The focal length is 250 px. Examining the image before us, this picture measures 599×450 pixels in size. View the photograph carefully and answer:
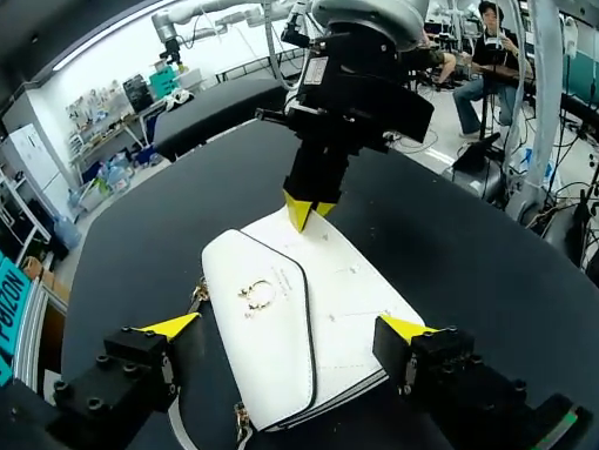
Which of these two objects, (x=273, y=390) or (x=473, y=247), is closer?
(x=273, y=390)

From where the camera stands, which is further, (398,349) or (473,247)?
(473,247)

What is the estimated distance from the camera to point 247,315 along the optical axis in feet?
0.60

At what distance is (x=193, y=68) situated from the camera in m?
3.43

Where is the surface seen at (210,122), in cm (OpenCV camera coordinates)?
(-38.0, -44.8, 96.9)

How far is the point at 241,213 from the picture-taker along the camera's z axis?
37.4 cm

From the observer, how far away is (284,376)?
14.1cm

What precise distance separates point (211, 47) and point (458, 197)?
186.69 inches

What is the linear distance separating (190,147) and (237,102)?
28.7cm

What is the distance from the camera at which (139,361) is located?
0.06m

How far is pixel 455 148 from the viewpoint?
64.25 inches

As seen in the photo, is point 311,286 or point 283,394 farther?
point 311,286

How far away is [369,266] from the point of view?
18.6 cm

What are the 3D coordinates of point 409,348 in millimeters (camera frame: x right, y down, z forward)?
(40, 44, 75)

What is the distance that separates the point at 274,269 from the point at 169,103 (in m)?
1.97

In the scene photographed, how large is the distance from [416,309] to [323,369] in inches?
4.40

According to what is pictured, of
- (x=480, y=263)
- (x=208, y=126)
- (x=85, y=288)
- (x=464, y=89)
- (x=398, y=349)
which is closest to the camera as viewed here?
(x=398, y=349)

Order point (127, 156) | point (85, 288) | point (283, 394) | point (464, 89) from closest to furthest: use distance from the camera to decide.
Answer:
1. point (283, 394)
2. point (85, 288)
3. point (464, 89)
4. point (127, 156)

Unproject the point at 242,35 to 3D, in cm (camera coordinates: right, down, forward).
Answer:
(-98.9, -348.1, 349.8)

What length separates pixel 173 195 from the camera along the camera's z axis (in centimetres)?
49.3

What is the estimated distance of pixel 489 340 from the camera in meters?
0.15

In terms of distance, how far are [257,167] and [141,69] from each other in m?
4.41

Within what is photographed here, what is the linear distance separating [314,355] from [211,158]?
21.60 inches
